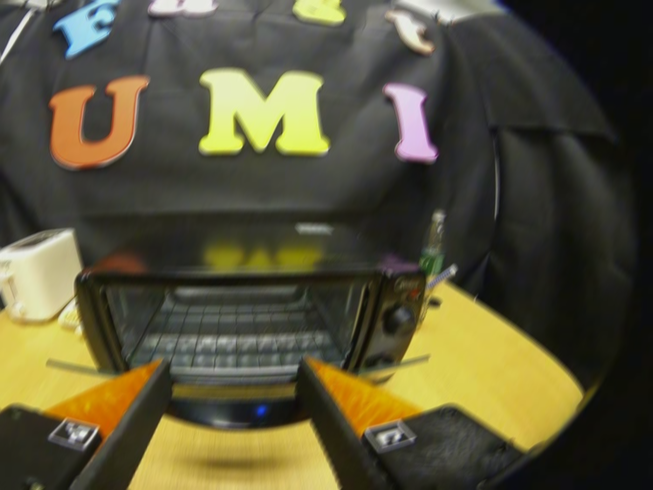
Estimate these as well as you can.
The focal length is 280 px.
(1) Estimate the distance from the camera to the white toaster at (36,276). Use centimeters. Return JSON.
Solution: {"result_cm": 25.0}
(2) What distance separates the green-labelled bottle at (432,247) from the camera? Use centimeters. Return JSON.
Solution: {"result_cm": 57.6}
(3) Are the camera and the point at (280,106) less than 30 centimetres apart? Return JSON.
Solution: {"result": false}
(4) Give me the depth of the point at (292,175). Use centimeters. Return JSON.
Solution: {"result_cm": 65.5}
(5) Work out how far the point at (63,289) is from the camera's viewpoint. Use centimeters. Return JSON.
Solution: {"result_cm": 32.8}
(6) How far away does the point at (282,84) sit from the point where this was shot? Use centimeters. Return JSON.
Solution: {"result_cm": 60.2}
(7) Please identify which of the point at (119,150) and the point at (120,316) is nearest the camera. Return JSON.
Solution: {"result": "point at (120,316)"}
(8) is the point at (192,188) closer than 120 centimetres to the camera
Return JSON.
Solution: {"result": true}
